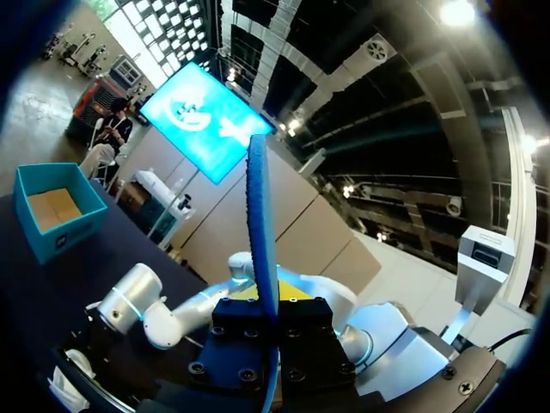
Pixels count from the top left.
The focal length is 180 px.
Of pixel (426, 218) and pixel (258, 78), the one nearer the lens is pixel (426, 218).
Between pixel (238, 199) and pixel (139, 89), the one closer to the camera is pixel (238, 199).
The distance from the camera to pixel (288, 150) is 7.11 m.
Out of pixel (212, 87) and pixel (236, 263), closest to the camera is pixel (236, 263).
